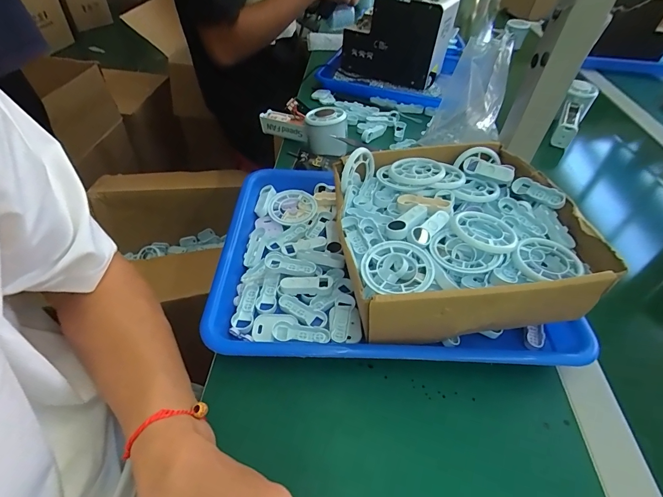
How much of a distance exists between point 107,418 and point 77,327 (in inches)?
3.09

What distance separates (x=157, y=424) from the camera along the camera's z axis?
22.1cm

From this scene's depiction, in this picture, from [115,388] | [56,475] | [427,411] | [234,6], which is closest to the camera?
[56,475]

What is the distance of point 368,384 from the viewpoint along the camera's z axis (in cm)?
29.7

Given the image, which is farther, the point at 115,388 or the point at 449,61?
the point at 449,61

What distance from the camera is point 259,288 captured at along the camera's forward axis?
13.70 inches

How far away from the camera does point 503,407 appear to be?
289 mm

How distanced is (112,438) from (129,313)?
100 mm

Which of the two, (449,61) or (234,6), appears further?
(449,61)

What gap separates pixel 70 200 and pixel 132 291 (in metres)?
0.08

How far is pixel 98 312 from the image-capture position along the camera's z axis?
10.89 inches

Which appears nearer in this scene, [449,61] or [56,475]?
[56,475]

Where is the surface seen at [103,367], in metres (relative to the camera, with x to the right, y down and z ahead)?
(-0.170, 0.088, 0.266)

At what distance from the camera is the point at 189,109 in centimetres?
127.5

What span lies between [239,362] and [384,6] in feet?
2.07

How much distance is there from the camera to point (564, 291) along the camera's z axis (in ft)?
0.85

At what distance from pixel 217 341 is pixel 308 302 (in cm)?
9.1

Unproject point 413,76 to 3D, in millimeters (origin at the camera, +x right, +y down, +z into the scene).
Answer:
(157, -328, 685)

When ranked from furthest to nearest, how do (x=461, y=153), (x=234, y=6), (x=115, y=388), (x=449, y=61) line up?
(x=449, y=61)
(x=234, y=6)
(x=461, y=153)
(x=115, y=388)

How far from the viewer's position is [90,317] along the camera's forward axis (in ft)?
0.91

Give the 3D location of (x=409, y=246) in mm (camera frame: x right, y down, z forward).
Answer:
(66, -2, 305)

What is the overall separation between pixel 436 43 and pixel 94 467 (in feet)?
2.37

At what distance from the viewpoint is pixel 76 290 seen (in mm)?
276
